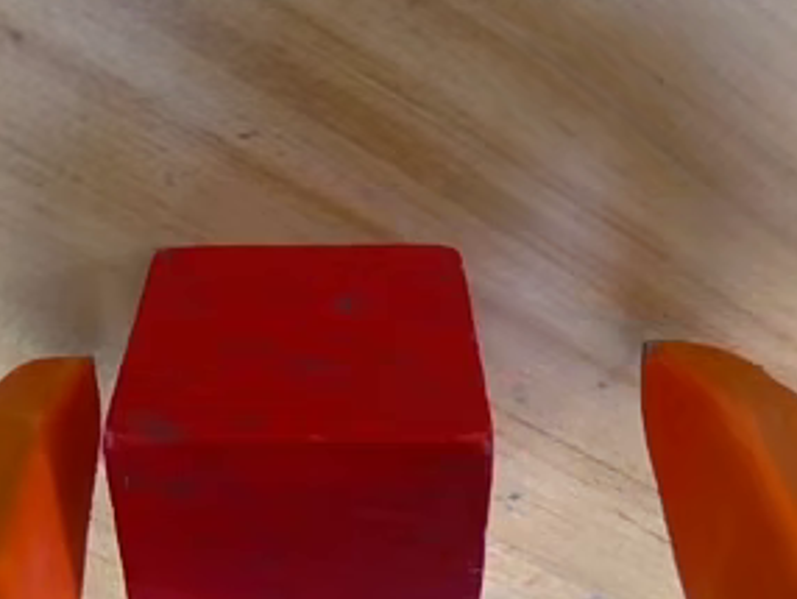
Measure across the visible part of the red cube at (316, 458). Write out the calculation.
Actual span ≈ 3.8 cm
Edge pixels: (107, 468), (492, 451)
Apparent span = √((492 − 107)² + (468 − 451)²) = 385 px
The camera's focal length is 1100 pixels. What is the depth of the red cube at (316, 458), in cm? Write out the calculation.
Depth = focal length × actual span ÷ apparent span = 1100 × 3.8 ÷ 385 = 10.9 cm
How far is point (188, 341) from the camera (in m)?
0.123
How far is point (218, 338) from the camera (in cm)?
12.3
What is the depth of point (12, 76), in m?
0.132
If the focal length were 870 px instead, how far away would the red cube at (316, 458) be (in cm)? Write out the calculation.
Depth = focal length × actual span ÷ apparent span = 870 × 3.8 ÷ 385 = 8.6 cm
